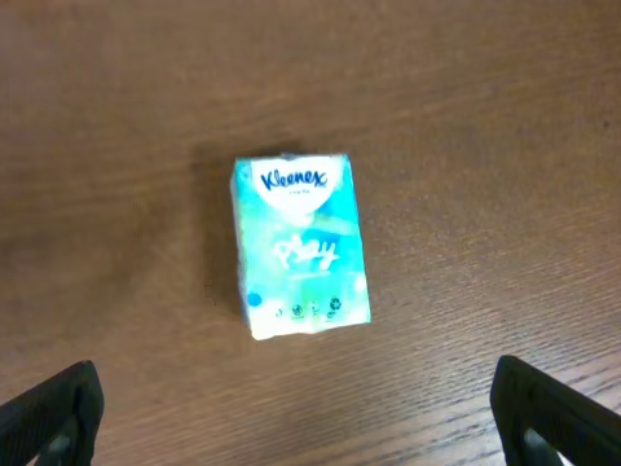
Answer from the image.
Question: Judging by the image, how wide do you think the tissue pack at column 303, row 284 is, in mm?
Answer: Probably around 52 millimeters.

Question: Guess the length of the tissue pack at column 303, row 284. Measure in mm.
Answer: Somewhere around 75 millimeters.

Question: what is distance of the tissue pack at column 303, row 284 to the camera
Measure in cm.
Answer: I'd say 17.5 centimeters.

